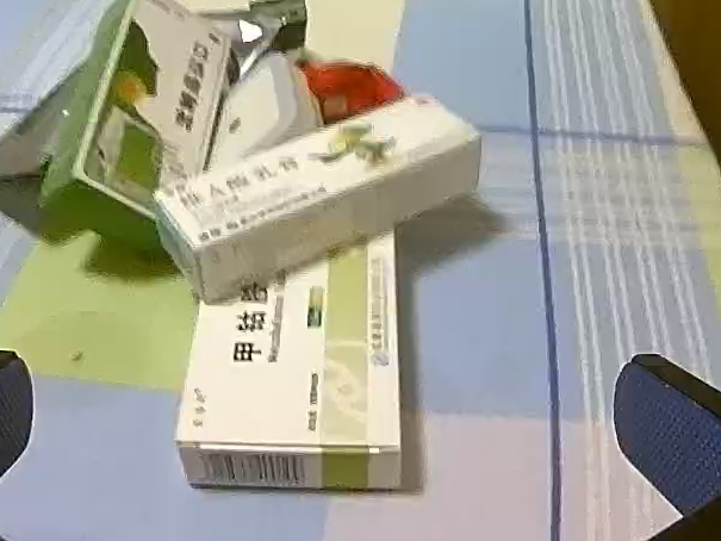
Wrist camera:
(1) Which image direction, right or left, takes a centred tool away from the dark foil pouch?
Solution: right
(2) Should a rope on the green medicine box @ (137,135) be pulled leftwards to centre it in the frame?
Solution: no
